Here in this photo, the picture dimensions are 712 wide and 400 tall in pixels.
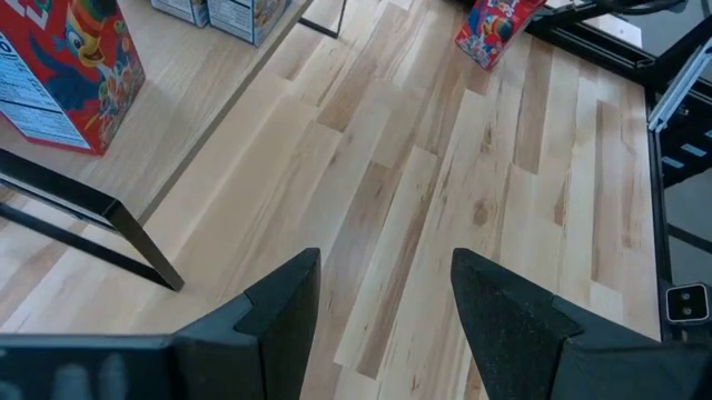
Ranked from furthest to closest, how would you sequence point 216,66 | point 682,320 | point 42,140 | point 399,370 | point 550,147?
point 550,147, point 682,320, point 399,370, point 216,66, point 42,140

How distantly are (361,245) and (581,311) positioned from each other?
333 millimetres

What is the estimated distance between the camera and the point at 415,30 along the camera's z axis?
579 mm

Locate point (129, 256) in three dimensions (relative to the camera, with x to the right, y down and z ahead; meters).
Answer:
(-0.217, 0.050, 0.340)

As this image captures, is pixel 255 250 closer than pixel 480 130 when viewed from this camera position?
Yes

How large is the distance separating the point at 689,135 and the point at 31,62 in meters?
0.941

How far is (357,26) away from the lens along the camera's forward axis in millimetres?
552

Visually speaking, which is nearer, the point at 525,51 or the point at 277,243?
the point at 277,243

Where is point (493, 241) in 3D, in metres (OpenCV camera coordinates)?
(0.164, 0.047, 0.437)

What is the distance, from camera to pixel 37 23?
0.157 meters

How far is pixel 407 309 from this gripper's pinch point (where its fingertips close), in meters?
0.287

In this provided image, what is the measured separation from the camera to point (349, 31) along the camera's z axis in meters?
0.543

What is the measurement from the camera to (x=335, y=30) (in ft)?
1.759

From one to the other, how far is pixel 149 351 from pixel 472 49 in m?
0.627

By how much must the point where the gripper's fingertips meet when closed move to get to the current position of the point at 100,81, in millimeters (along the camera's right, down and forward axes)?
(-158, -89, 95)

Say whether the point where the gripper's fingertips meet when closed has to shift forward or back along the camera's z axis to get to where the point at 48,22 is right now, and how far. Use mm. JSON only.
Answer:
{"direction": "forward", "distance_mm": 53}

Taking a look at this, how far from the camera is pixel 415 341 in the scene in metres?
0.365

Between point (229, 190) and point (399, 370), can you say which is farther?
point (229, 190)

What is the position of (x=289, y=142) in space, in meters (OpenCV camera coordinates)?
(-0.082, -0.073, 0.434)

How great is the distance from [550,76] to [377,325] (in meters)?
0.516

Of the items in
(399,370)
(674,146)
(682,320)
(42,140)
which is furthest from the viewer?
(674,146)

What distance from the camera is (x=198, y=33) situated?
0.284m

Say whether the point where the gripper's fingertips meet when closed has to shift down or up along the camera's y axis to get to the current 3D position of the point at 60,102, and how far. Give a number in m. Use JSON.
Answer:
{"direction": "up", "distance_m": 0.070}

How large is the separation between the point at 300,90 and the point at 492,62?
0.306 meters

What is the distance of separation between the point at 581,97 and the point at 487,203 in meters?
0.308

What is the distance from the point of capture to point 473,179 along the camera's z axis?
1.548 feet

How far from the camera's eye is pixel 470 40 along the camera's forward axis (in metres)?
0.564
